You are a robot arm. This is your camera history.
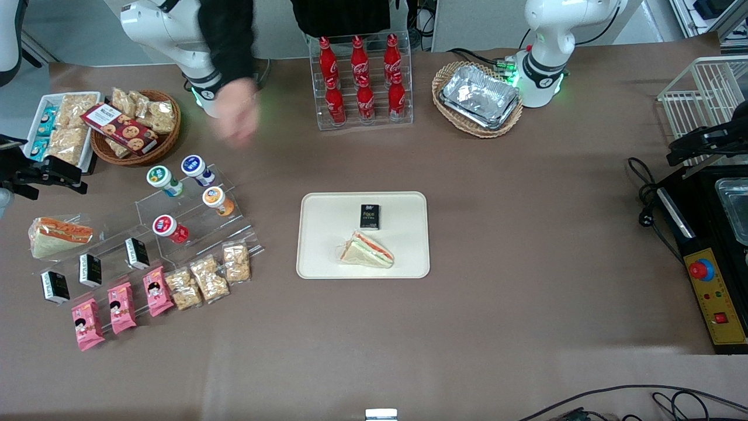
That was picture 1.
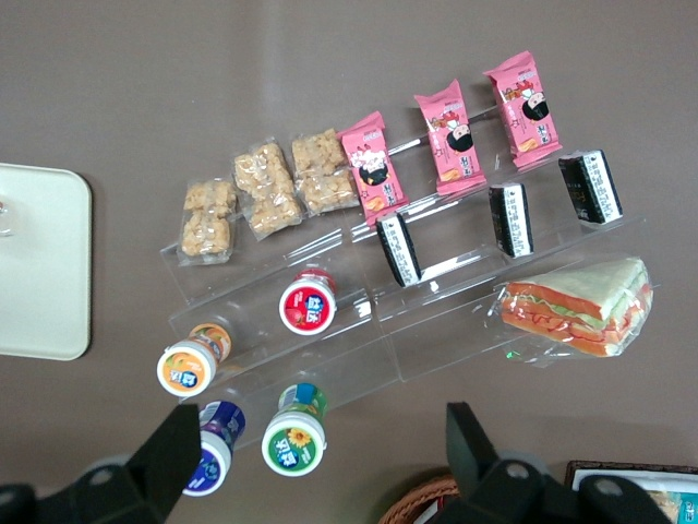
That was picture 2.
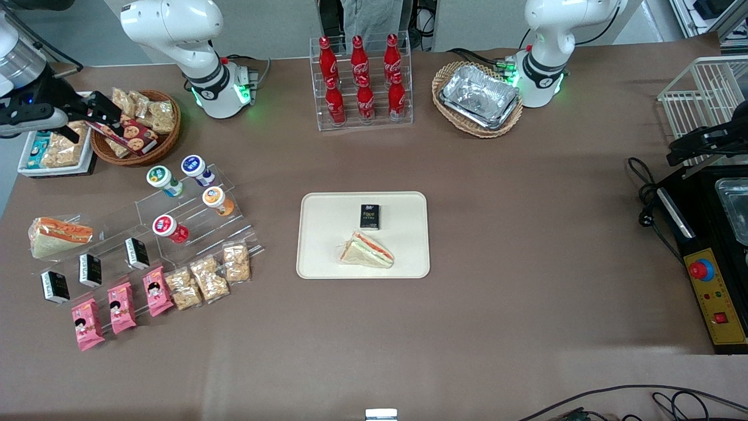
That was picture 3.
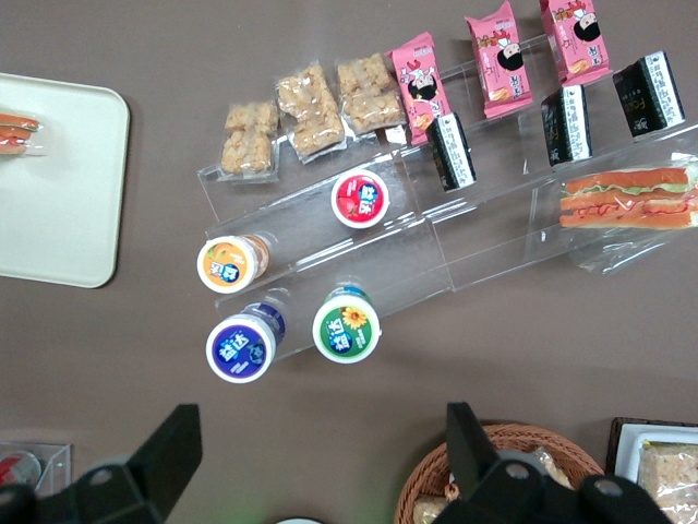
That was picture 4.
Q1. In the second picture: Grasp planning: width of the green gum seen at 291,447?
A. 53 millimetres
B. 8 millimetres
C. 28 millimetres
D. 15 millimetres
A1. A.

